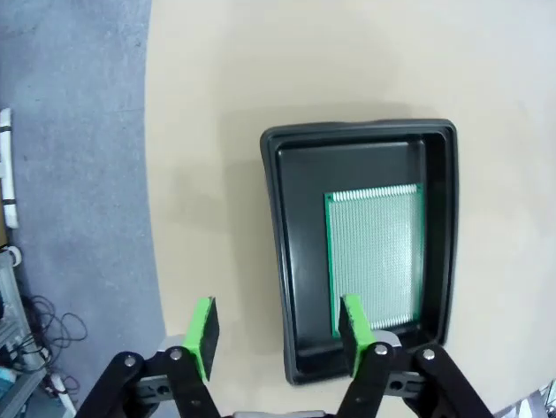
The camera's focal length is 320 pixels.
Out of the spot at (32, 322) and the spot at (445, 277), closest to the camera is the spot at (445, 277).
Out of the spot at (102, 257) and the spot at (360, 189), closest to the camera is the spot at (360, 189).
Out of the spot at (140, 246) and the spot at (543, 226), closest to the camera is the spot at (543, 226).
